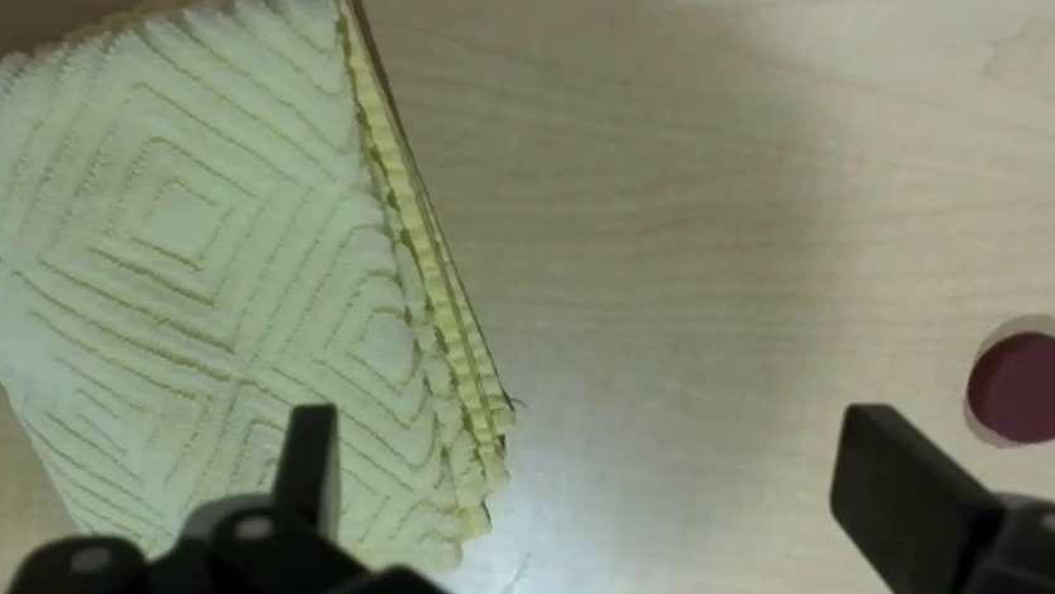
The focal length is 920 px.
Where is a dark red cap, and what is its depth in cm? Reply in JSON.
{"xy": [1030, 389], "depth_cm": 33.7}
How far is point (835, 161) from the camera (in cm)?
32.4
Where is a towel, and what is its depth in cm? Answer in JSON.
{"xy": [161, 273], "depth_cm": 28.7}
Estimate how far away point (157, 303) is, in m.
0.290
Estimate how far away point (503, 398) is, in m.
0.348
